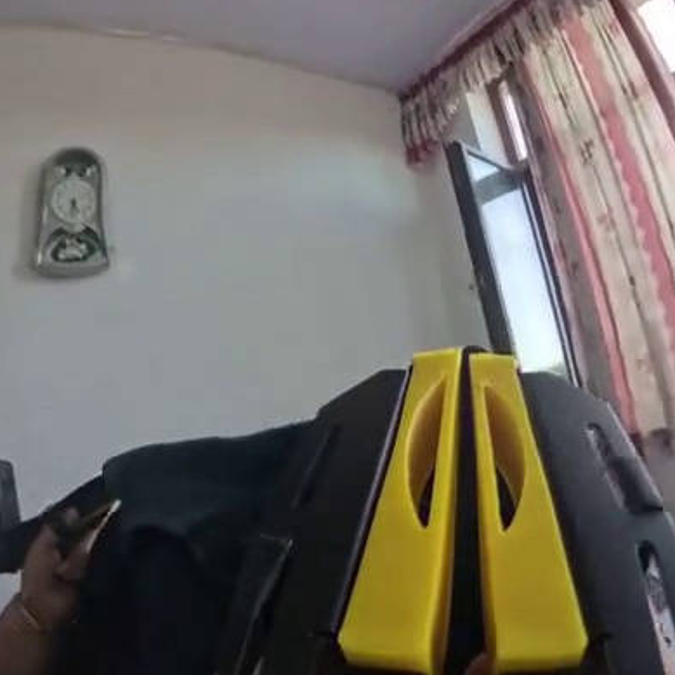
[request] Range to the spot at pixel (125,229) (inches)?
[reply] 89.8 in
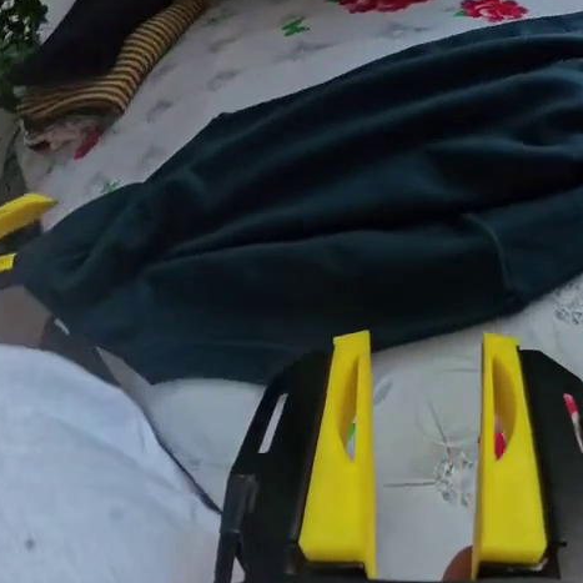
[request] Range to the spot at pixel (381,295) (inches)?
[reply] 11.2 in
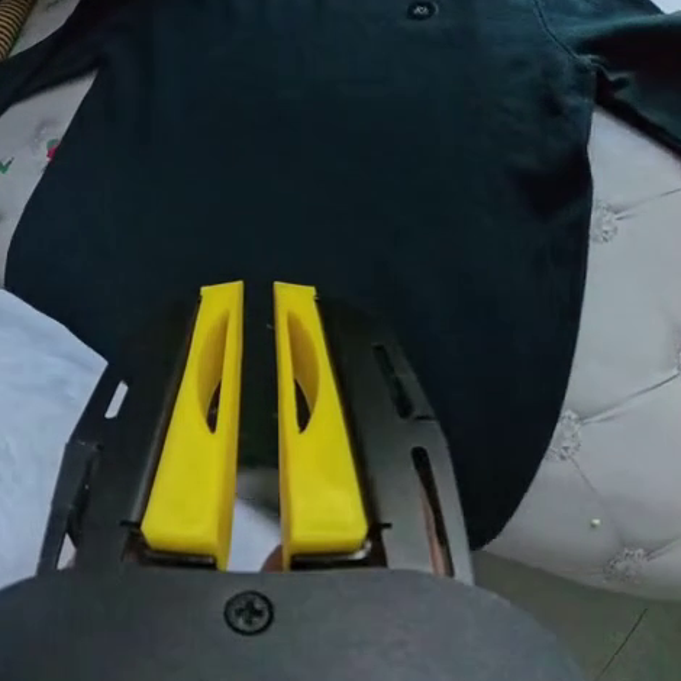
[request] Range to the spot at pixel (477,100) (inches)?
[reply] 13.4 in
